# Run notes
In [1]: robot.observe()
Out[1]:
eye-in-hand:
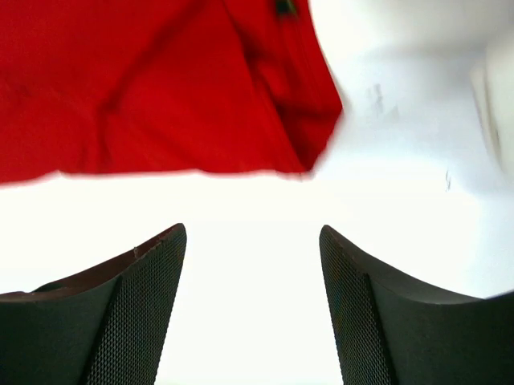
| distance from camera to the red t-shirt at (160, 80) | 23 centimeters |
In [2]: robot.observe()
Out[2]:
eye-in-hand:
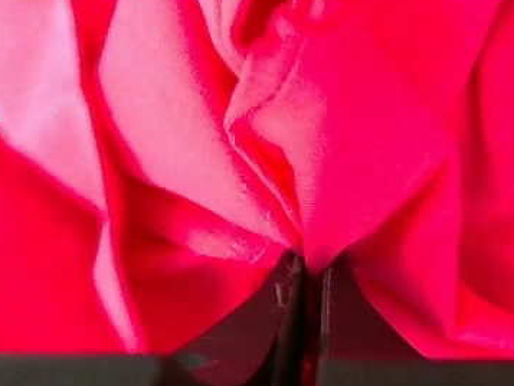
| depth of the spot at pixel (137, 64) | 14 centimeters |
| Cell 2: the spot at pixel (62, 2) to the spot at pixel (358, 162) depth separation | 3 centimeters |
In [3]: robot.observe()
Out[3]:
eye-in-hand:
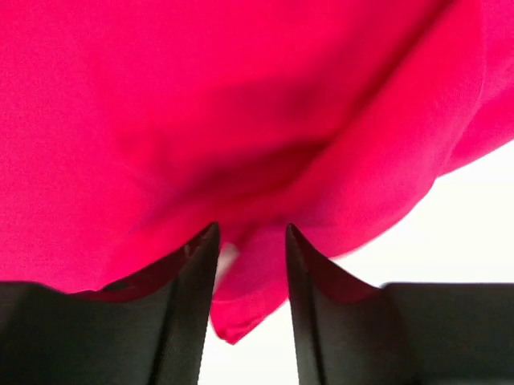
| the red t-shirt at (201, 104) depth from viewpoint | 14 centimeters |
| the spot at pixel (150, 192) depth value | 15 centimeters |
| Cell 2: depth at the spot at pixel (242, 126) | 13 centimeters |
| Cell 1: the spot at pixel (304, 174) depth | 27 centimeters |
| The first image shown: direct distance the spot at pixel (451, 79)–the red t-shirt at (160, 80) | 21 centimeters |
